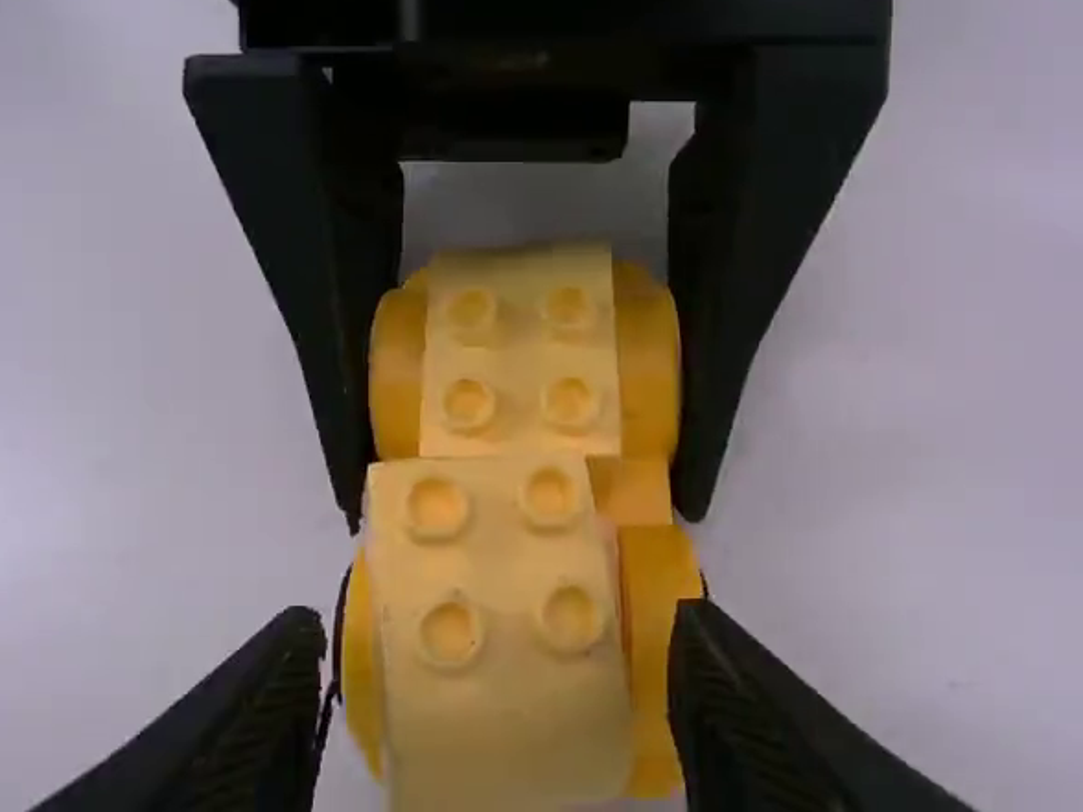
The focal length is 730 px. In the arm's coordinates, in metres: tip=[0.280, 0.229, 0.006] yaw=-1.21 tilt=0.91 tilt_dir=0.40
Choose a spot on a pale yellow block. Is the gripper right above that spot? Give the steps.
Pale yellow block: pixel (490, 558)
Where the gripper would land: (501, 644)
Error right in the picture: about -0.001 m
Error up in the picture: about 0.011 m
Picture right, in the arm's axes = (cos(yaw), sin(yaw)) = (cos(-1.21), sin(-1.21)) = (0.353, -0.936)
Picture up, in the arm's axes = (-sin(yaw), cos(yaw)) = (0.936, 0.353)
Move = error right * picture right + error up * picture up = -0.001 * (0.353, -0.936) + 0.011 * (0.936, 0.353) = (0.010, 0.005) m
Target = tip + move = (0.280, 0.229) + (0.010, 0.005) = (0.290, 0.234) m
Distance to move = sqrt(0.010^2 + 0.005^2) = 0.011 m
Lined up (within 0.02 m)? 0.011 < 0.02, so yes
